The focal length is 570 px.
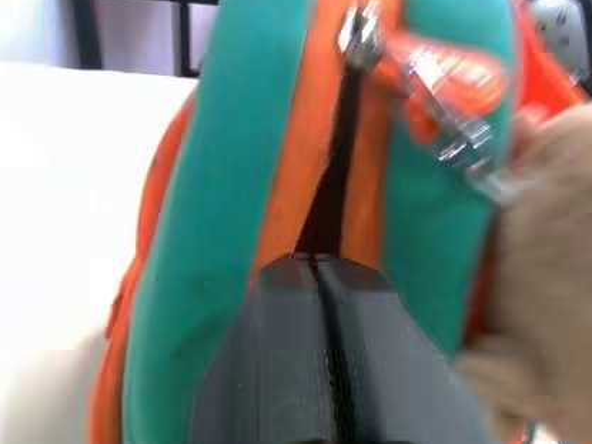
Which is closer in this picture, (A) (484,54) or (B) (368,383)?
(B) (368,383)

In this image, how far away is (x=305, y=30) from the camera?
0.108 m

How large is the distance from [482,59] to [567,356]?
0.064 m

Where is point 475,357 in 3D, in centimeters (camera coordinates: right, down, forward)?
(3.7, 2.8, 11.8)

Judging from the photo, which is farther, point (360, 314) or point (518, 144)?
point (518, 144)

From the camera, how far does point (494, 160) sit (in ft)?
0.372

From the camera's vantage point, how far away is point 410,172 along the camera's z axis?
0.113 m

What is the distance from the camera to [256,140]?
0.105 meters

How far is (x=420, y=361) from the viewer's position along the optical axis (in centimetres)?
6.7

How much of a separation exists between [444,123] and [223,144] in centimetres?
4.2

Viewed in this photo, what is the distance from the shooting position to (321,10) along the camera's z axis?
111 millimetres

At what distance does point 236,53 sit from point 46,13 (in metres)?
1.062

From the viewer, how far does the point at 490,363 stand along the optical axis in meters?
0.118

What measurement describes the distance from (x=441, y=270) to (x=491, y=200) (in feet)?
0.057

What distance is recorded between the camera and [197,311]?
0.105 metres

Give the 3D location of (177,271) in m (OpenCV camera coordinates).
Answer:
(-0.022, 0.009, 0.106)

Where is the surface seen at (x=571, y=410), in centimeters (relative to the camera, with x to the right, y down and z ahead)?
(5.8, 4.0, 11.8)

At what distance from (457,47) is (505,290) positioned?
5.2 centimetres

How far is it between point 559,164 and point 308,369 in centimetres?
8.0

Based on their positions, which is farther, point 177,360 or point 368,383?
point 177,360

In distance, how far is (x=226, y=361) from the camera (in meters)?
0.068
